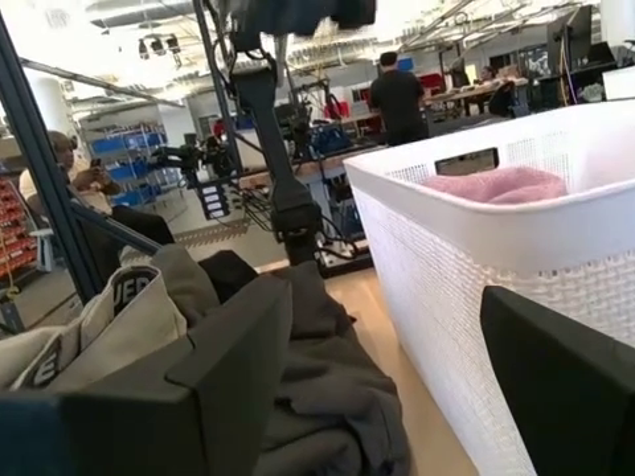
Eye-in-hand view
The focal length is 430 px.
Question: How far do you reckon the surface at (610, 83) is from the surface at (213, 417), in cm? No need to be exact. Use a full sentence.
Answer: The vector from the surface at (610, 83) to the surface at (213, 417) has a length of 405 centimeters.

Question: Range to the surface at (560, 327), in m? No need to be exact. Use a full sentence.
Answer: In this image, the depth of the surface at (560, 327) is roughly 0.08 meters.

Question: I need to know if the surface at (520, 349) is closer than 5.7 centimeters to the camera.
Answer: no

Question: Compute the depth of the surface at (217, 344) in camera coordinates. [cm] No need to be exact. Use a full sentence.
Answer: The surface at (217, 344) lies at roughly 7 centimeters from the camera.

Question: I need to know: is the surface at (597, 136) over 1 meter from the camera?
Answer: no

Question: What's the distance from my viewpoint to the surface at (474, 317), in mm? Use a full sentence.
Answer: Along the camera's viewing axis, the surface at (474, 317) is 201 millimeters out.

